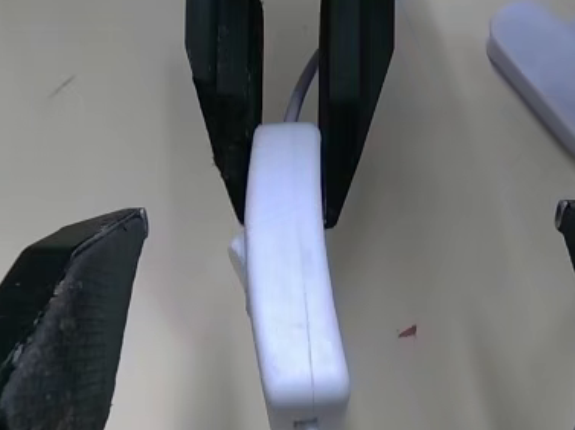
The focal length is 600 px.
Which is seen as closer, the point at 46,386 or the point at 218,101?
the point at 46,386

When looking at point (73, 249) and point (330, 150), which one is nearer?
point (73, 249)

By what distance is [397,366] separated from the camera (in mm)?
193

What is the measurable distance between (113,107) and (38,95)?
29 millimetres

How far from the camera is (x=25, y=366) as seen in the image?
2.44 inches

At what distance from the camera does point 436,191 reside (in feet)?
0.73

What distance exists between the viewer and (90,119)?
8.70 inches

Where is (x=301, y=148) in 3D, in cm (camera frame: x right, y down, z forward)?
(0.3, -1.3, 12.0)

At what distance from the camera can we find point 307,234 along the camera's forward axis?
0.354 ft

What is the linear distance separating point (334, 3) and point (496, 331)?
0.13 metres

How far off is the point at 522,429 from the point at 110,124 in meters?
0.17

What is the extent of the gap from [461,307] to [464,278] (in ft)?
0.03

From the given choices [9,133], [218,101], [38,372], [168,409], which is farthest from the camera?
[9,133]

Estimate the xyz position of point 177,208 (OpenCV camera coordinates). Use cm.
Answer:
(-3.8, -0.3, 20.9)

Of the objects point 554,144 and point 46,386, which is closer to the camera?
point 46,386

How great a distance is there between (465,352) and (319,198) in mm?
109

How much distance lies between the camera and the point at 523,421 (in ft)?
0.62

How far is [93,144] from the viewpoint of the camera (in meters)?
0.22

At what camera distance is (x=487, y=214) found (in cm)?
22.0

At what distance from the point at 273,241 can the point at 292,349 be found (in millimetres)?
20

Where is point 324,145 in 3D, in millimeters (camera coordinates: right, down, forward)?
(8, -15, 128)

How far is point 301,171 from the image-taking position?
117 mm

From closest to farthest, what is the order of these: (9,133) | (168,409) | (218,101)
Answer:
(218,101) < (168,409) < (9,133)
